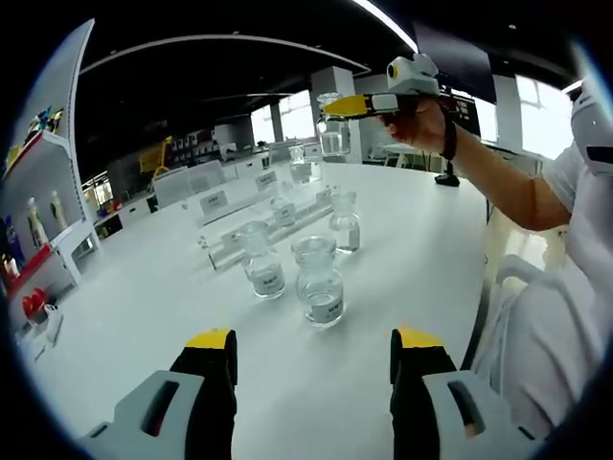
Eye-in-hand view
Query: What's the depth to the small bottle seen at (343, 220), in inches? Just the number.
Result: 11.4
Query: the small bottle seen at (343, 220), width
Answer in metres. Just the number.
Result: 0.042
